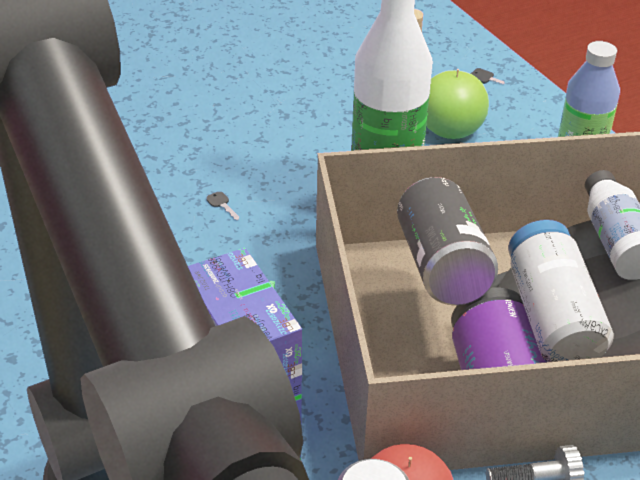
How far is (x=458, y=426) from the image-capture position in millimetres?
886

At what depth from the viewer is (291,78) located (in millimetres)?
1380

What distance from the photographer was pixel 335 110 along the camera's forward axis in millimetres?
1328

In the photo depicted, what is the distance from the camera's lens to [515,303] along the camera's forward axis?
946 mm

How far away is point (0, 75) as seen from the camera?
594mm

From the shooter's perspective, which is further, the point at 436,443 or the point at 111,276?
the point at 436,443

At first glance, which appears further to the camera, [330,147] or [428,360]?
[330,147]

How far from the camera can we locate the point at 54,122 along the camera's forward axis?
1.893 feet

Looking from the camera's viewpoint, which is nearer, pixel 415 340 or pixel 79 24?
pixel 79 24

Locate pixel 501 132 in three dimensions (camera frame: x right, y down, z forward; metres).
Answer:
(0.217, -0.129, 1.299)

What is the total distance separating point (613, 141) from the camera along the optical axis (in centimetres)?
109.4

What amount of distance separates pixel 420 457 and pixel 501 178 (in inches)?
14.37

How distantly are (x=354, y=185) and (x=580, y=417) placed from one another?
32.9 centimetres

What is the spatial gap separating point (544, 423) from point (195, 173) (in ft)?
1.695

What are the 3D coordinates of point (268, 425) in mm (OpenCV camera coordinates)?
(-24, 88, 512)

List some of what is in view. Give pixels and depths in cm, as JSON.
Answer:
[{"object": "key", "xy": [221, 202], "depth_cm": 118.5}, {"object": "bottle", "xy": [616, 221], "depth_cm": 101.1}]

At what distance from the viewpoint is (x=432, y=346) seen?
1.028m

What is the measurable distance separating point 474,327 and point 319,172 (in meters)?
0.230
